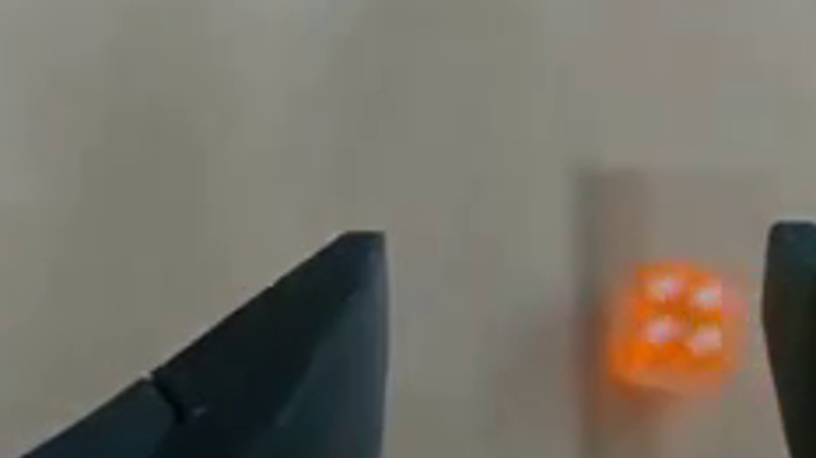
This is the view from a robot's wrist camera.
**How much is the width of the tiny orange die near (670,326) (millimetres)? Format: JSON**
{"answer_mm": 18}

